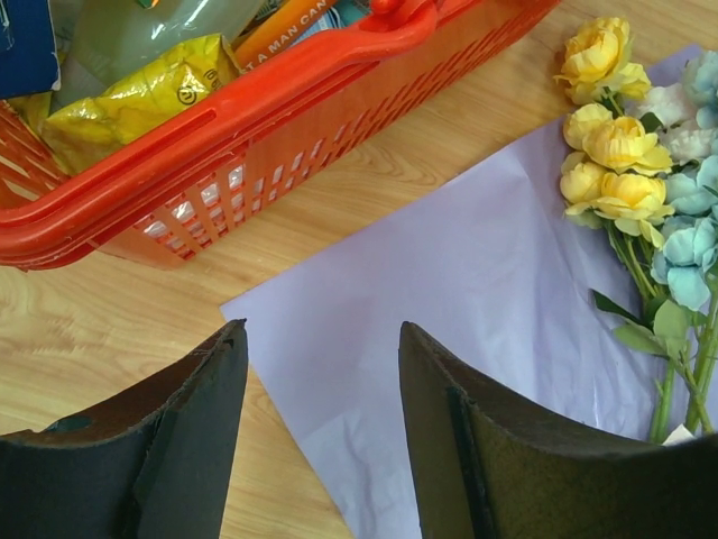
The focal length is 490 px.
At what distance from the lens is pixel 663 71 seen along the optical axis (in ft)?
1.608

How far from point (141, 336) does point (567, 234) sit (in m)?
0.354

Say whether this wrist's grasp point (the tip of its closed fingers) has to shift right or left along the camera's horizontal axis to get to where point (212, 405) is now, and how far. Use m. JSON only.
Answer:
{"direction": "left", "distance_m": 0.019}

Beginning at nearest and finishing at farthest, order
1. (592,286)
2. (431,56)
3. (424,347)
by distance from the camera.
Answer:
(424,347) → (431,56) → (592,286)

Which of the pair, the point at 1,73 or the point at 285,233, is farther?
the point at 285,233

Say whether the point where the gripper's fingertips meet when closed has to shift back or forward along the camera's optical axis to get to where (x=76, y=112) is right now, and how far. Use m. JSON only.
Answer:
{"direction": "forward", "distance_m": 0.059}

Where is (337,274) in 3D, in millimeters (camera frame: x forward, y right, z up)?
(378, -18, -4)

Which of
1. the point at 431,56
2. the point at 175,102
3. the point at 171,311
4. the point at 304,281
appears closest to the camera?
the point at 175,102

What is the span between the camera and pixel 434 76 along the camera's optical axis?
33.9 cm

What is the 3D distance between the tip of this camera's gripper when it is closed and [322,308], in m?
0.223

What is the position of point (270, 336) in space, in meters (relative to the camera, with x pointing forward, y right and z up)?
(0.358, -0.066, -0.050)

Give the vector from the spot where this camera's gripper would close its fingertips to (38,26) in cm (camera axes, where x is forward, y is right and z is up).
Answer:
(3.0, -11.3, 11.3)

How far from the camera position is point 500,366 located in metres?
0.384

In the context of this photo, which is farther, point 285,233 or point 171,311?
point 285,233

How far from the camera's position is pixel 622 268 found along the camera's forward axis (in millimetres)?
432

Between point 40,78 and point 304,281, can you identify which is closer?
point 40,78

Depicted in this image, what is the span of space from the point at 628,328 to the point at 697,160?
0.142 meters

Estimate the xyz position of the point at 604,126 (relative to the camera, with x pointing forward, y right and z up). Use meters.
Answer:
(0.391, 0.191, 0.112)

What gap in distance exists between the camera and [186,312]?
1.140 ft

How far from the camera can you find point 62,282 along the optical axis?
0.331 meters

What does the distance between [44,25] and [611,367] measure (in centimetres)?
44.2

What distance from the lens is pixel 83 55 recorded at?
0.796 feet

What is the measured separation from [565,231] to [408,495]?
9.95 inches

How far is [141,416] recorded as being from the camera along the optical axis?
7.5 centimetres

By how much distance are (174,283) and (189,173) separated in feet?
0.766

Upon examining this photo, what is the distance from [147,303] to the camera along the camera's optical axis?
342mm

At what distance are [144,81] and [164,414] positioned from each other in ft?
0.607
